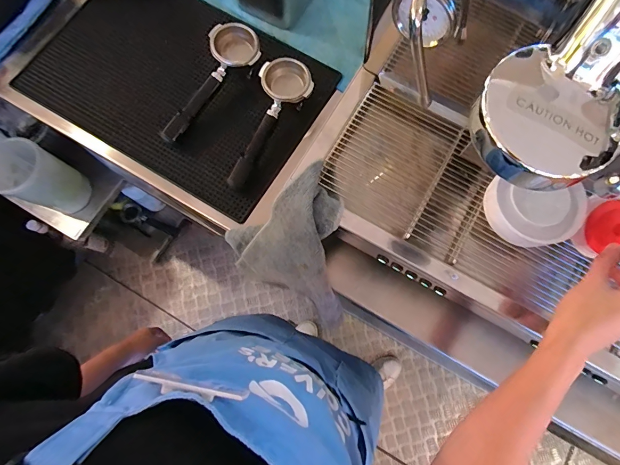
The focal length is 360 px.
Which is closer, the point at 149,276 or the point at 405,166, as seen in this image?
the point at 405,166

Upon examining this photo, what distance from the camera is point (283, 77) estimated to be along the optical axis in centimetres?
54.3

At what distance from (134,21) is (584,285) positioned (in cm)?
79.5

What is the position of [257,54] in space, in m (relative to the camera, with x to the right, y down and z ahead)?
(-0.077, -0.268, 0.544)

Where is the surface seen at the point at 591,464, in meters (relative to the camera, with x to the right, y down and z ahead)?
(1.000, 0.822, 1.184)

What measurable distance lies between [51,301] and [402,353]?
1266 millimetres

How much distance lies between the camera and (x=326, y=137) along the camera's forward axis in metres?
0.436

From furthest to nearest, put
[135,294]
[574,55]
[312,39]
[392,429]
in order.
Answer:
[135,294] → [392,429] → [312,39] → [574,55]

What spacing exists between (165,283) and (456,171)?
4.072ft

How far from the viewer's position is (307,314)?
1.319 meters

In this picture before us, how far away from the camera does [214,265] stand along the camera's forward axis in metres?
1.414

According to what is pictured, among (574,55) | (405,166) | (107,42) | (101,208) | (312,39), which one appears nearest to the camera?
(574,55)

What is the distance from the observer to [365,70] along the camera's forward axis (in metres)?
0.459

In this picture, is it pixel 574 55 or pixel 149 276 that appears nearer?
pixel 574 55

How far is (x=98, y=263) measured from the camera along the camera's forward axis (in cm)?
137.6

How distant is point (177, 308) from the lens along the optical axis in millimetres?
1382

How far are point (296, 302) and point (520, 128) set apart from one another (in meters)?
1.184

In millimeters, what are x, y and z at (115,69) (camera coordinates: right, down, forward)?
(-350, -297, 683)

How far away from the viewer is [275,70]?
534mm

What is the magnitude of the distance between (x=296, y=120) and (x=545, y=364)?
45.0 centimetres

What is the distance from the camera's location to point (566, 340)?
0.980 feet

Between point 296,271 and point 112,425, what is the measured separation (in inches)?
10.88

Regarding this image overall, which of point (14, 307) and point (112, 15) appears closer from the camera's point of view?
point (112, 15)
